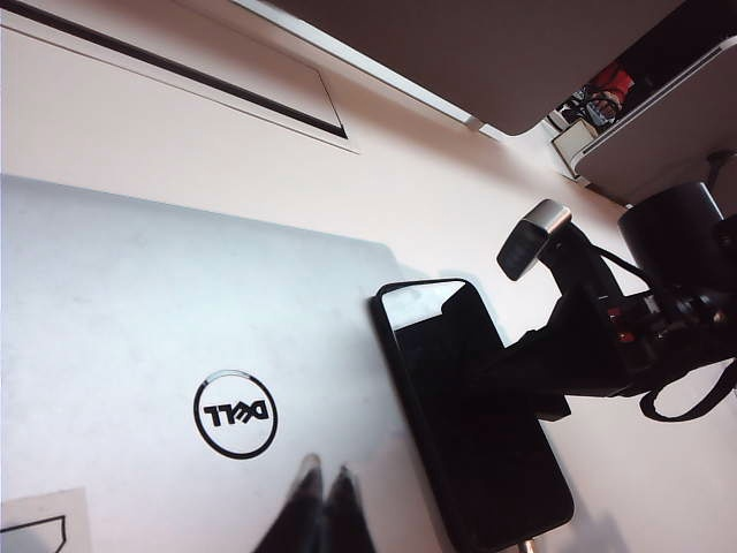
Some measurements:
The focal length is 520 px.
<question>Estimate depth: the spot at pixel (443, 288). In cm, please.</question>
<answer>37.8 centimetres.</answer>
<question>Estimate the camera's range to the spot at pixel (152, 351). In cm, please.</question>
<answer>21.8 centimetres.</answer>
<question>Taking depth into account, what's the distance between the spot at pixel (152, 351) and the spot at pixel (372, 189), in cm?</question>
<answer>29.0 centimetres.</answer>
